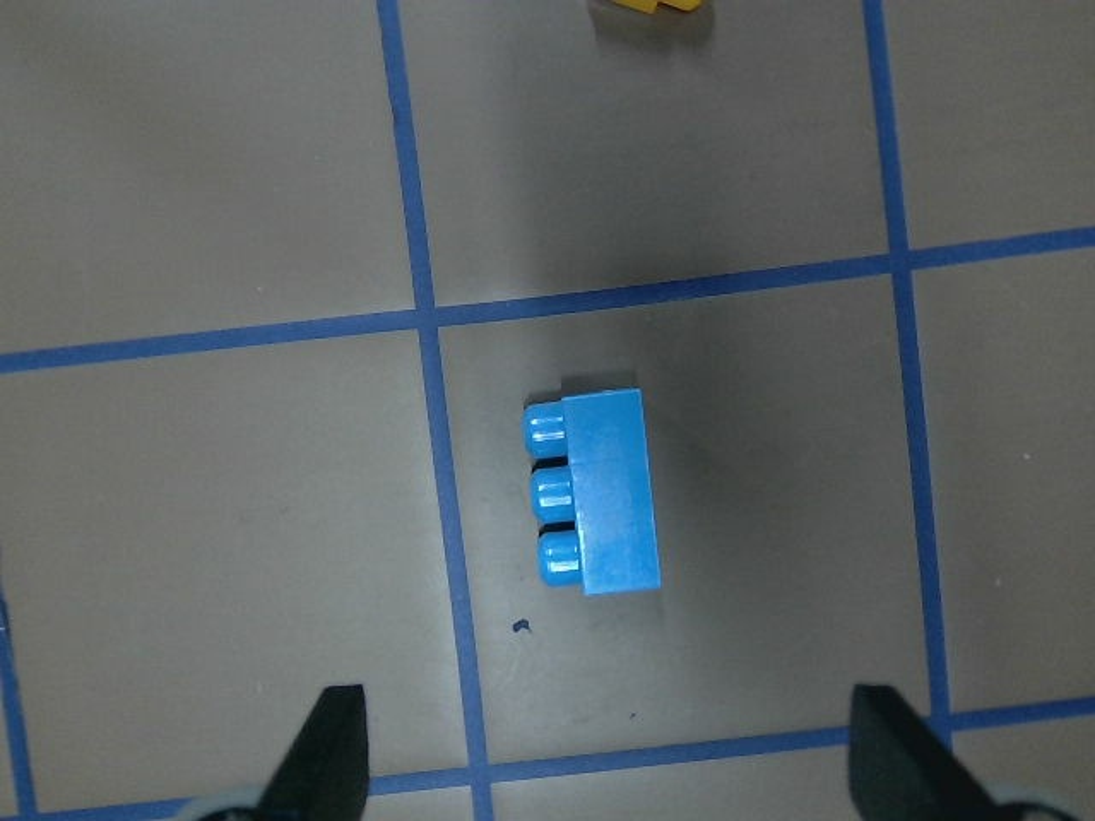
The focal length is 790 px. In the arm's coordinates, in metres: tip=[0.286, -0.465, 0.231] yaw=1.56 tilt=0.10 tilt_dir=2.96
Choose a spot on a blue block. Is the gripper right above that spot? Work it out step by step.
Blue block: at (594, 496)
Where the gripper would land: (574, 530)
Offset right in the image ≈ 0.010 m
Offset up in the image ≈ 0.016 m
Image right, in the arm's axes = (cos(yaw), sin(yaw)) = (cos(1.56), sin(1.56)) = (0.011, 1.000)
Image up, in the arm's axes = (-sin(yaw), cos(yaw)) = (-1.000, 0.011)
Move = offset right × image right + offset up × image up = 0.010 × (0.011, 1.000) + 0.016 × (-1.000, 0.011) = (-0.016, 0.010) m
Target = tip + move = (0.286, -0.465) + (-0.016, 0.010) = (0.270, -0.455) m
Distance to move = √((-0.016)² + 0.010²) = 0.019 m
Lined up (within 0.02 m)? 0.019 < 0.02, so yes
